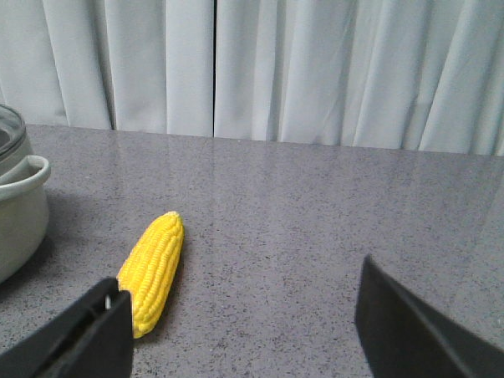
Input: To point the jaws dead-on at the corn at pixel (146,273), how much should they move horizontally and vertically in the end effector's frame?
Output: Go 8.4 cm left and 13.2 cm down.
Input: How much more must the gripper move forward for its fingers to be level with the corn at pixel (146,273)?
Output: I'd say 22.7 cm.
